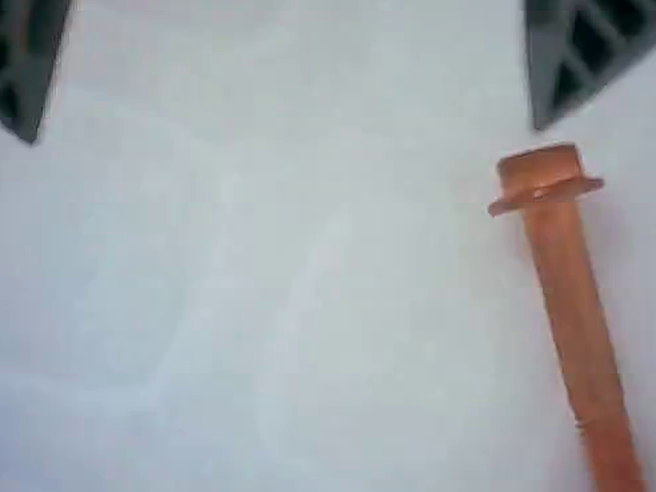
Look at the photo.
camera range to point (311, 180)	231 mm
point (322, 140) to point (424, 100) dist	41 mm
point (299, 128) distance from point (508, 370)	127 mm
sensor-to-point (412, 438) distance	250 mm
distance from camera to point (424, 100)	228 mm
